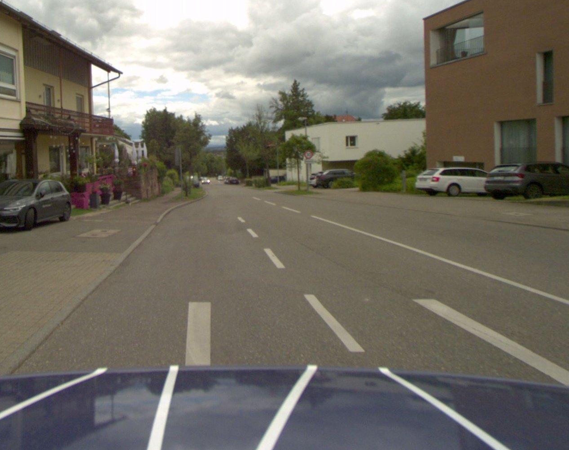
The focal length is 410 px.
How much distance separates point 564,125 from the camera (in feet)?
76.4

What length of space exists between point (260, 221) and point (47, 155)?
11.5 m

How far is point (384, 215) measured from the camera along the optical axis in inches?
635

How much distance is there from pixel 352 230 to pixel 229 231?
10.7 feet

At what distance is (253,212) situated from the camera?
17.3 metres

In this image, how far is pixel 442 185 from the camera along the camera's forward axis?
74.2 ft

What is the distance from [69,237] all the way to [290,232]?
19.1ft

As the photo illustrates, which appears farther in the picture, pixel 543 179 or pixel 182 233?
pixel 543 179

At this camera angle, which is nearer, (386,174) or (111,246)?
(111,246)

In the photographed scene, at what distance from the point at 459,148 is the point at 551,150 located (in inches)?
210

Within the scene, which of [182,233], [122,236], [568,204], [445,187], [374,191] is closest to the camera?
[122,236]

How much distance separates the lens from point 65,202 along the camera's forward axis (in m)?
12.3

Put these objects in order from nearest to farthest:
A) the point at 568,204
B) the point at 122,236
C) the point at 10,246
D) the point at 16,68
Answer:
the point at 10,246, the point at 122,236, the point at 16,68, the point at 568,204

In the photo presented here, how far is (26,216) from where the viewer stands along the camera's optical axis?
970cm

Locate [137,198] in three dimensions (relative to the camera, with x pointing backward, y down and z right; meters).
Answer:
(-23.89, -1.47, -9.10)

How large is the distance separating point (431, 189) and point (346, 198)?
13.9 ft

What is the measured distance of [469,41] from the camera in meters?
26.8

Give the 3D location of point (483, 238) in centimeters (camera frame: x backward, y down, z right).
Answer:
(-1086, 19, 419)

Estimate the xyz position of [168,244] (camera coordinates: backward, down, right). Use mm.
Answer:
(-9261, 490, -2706)

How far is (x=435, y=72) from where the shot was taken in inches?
1140

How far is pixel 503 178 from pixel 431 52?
13.8 m

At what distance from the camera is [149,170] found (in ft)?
94.5

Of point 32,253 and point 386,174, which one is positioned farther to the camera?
point 386,174
